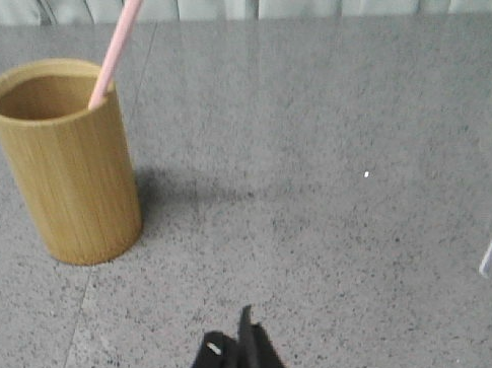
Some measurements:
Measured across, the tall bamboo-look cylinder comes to 3.1 inches.
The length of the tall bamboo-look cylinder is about 5.8 inches.
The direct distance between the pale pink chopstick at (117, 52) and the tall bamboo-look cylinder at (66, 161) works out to 2.9 inches.
